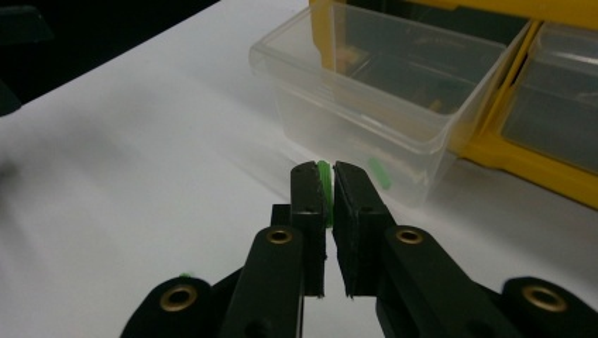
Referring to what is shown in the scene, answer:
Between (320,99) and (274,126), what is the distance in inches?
5.42

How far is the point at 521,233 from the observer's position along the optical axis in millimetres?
191

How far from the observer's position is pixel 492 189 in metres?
0.21

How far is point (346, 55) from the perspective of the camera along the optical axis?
223 mm

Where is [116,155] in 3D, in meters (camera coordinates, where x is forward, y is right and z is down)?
(0.287, -0.171, -0.012)

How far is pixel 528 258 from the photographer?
7.13 inches

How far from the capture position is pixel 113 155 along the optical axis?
11.31 inches

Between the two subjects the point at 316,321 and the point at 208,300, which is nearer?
the point at 208,300

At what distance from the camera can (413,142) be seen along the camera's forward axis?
0.416ft

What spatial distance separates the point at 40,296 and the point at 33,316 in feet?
0.04

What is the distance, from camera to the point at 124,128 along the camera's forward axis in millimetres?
309

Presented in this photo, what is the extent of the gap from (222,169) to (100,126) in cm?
16.0

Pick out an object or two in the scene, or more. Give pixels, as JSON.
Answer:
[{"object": "clear drawer", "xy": [367, 106]}]

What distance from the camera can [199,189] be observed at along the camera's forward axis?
0.815 feet

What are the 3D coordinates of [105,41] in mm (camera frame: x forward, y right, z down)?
(850, -541, -356)

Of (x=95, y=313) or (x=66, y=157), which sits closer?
(x=95, y=313)

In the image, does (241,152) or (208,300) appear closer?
(208,300)

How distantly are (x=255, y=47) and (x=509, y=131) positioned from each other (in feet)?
0.56
